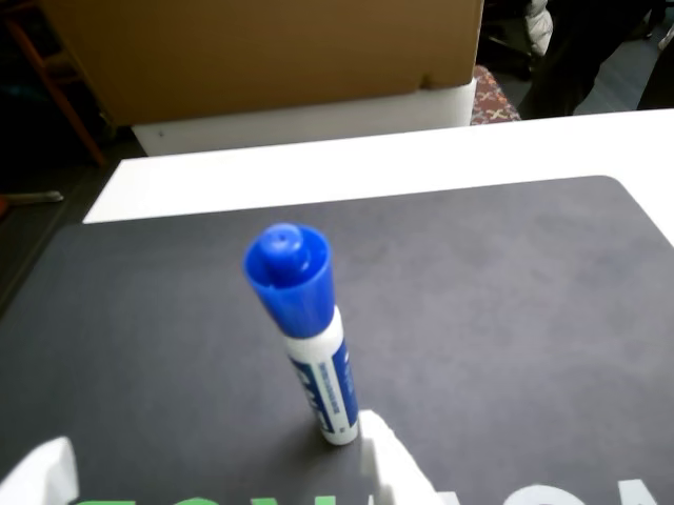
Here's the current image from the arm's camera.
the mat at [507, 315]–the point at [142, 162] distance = 11.9 inches
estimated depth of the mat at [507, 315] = 7.3 inches
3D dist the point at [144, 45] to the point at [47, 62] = 45.9 inches
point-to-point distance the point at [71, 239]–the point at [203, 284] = 4.6 inches
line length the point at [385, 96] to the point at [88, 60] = 11.6 inches
